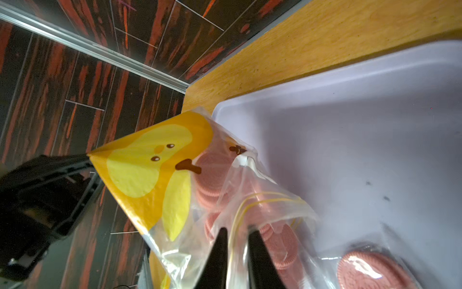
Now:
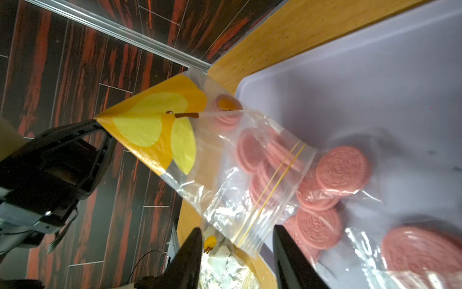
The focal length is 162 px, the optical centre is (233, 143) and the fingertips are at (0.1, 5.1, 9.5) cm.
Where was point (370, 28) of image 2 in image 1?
[320, 74]
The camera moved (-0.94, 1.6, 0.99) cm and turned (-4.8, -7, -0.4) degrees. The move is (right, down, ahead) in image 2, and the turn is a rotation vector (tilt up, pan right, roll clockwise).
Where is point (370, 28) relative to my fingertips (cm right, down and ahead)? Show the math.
In image 1: (320, 74)
Lens distortion: small, but non-square pixels can throw off triangulation
Depth ~ 15.9 cm
Right of the camera ~ 13.5 cm
Down from the camera ~ -10.6 cm
From the fingertips = (right, down, depth) - fingertips = (13.5, -10.6, 15.9) - (0.1, 5.1, 9.5) = (13.4, -15.7, 6.4) cm
Between the fingers? no
